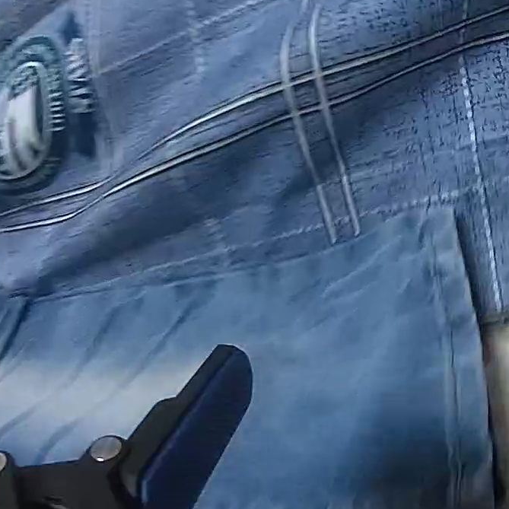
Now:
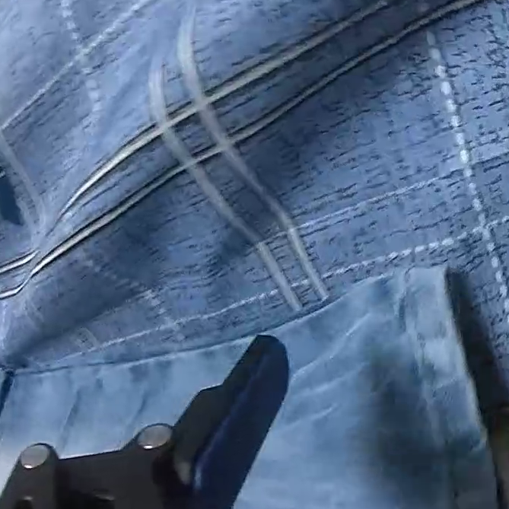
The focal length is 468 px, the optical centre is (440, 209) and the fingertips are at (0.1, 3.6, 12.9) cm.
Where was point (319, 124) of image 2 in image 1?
[384, 104]
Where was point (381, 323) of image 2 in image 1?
[405, 242]
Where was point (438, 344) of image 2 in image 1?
[447, 254]
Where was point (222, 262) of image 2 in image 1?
[287, 195]
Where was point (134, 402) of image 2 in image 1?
[174, 315]
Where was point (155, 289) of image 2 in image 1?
[218, 217]
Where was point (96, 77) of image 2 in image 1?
[204, 47]
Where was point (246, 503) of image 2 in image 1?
[270, 392]
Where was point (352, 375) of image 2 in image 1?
[377, 283]
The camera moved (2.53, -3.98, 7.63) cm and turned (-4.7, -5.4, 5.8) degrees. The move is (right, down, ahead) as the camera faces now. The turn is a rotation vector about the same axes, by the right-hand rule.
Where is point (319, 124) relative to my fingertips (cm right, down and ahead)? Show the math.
Match in image 1: (384, 104)
Lens distortion: small
With the camera's turn undone = (384, 104) rotated by (4.7, 5.4, -5.8) degrees = (415, 68)
Parallax in x = 415 - 319 = 96 px
Pixels from centre = 415 - 440 = -25 px
Depth = (focal length × move right - pixels from centre × move ahead) / parallax = (468 × 2.53 - (-25) × 7.63) / 96 = (1184.04 - (-190.75)) / 96 = 1374.79 / 96 = 14.3 cm
Right of the camera = (x - centre x) × depth / focal length = (319 - 440) × 14.3 / 468 = -3.7 cm
Down from the camera = (y - centre y) × depth / focal length = (124 - 209) × 14.3 / 468 = -2.6 cm
Offset = (right, down, depth) - fingertips = (-3.7, -2.6, 14.3) - (0.1, 3.6, 12.9) = (-3.8, -6.2, 1.4) cm
Between the fingers? no
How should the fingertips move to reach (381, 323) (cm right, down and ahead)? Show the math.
Match in image 1: (405, 242)
Lens distortion: small
With the camera's turn undone = (405, 242) rotated by (4.7, 5.4, -5.8) degrees = (451, 205)
Parallax in y = 205 - 323 = -118 px
Pixels from centre = 205 - 209 = -4 px
Depth = (focal length × move down - pixels from centre × move ahead) / parallax = (468 × (-3.98) - (-4) × 7.63) / (-118) = (-1862.64 - (-30.52)) / (-118) = -1832.12 / (-118) = 15.5 cm
Right of the camera = (x - centre x) × depth / focal length = (381 - 440) × 15.5 / 468 = -2.0 cm
Down from the camera = (y - centre y) × depth / focal length = (323 - 209) × 15.5 / 468 = 3.8 cm
Offset = (right, down, depth) - fingertips = (-2.0, 3.8, 15.5) - (0.1, 3.6, 12.9) = (-2.1, 0.2, 2.6) cm
Between the fingers? no
